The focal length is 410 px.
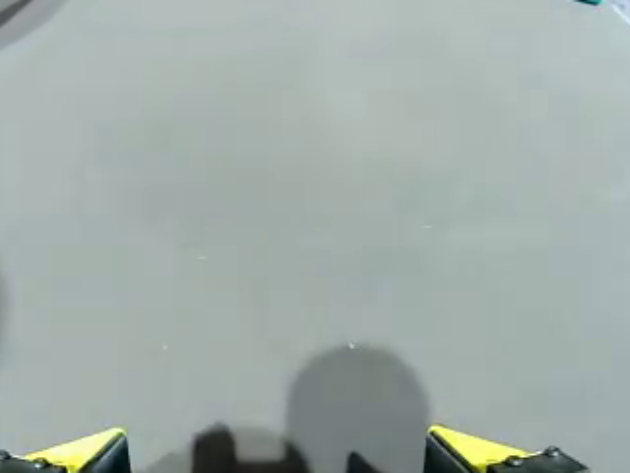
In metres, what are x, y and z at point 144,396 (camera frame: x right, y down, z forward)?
(-0.088, 0.081, 0.189)

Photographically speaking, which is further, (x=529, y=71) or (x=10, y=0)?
(x=10, y=0)

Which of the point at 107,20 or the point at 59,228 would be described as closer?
the point at 59,228

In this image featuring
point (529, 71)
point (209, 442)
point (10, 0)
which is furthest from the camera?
point (10, 0)

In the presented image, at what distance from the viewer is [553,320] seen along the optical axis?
0.222 metres

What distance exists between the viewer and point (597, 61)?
1.227ft

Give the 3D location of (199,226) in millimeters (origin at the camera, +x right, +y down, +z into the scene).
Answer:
(-68, -7, 238)

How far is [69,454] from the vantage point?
0.076m

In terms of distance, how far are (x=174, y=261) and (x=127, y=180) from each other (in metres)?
0.073

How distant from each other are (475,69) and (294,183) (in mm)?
209

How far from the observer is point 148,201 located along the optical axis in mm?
245

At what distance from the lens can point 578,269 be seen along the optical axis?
240 millimetres

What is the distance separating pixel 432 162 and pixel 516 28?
0.257m

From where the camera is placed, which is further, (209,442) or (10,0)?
(10,0)

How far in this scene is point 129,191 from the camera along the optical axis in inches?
9.75

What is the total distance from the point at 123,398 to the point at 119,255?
0.278 ft

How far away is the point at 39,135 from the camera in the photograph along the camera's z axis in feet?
0.892

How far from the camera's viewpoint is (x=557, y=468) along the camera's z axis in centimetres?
6.2

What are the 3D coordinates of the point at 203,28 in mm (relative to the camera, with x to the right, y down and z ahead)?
(-97, -195, 336)

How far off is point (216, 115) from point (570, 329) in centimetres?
27.7

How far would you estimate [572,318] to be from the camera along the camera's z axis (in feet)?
0.733

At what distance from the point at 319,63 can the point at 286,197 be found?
135mm

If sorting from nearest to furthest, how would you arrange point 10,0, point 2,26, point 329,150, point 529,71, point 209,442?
point 209,442
point 329,150
point 529,71
point 2,26
point 10,0
